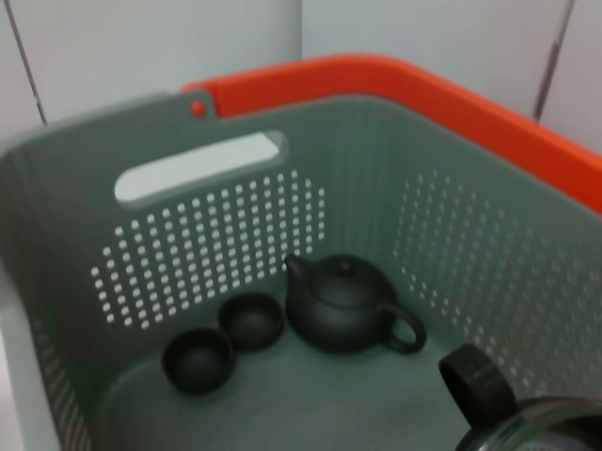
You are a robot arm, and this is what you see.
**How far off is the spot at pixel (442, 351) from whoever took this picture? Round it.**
Along the camera's viewing axis, the spot at pixel (442, 351) is 41 cm out.

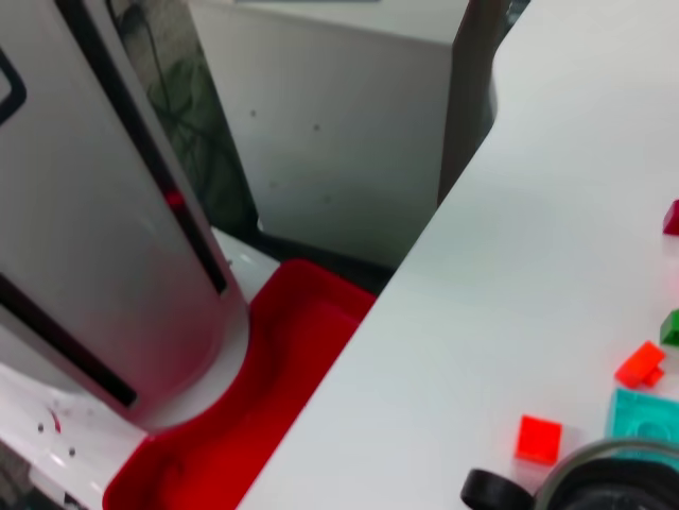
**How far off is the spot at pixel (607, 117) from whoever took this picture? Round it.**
Along the camera's viewing axis, the spot at pixel (607, 117) is 35 cm out.

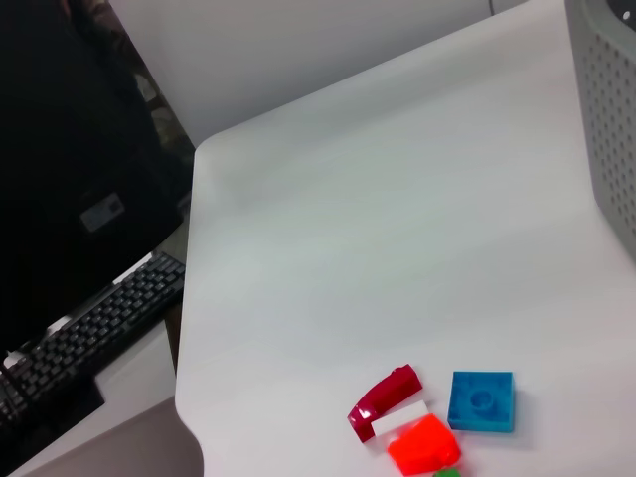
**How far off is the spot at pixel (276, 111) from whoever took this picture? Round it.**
Along the camera's viewing axis, the spot at pixel (276, 111) is 71 cm out.

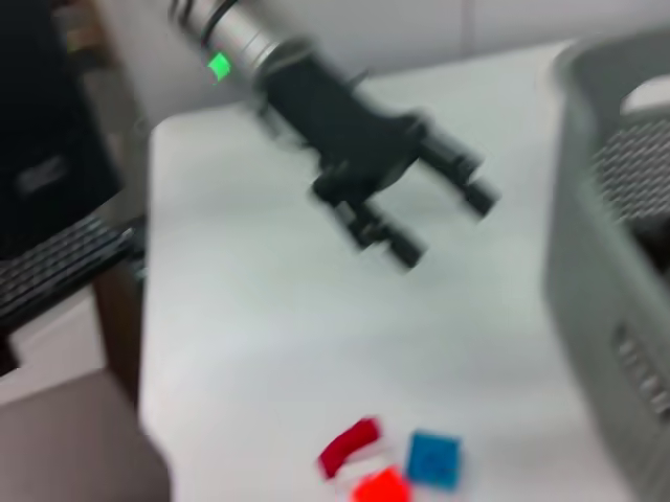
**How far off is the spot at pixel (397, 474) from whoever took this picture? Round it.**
Along the camera's viewing axis, the spot at pixel (397, 474) is 39 cm out.

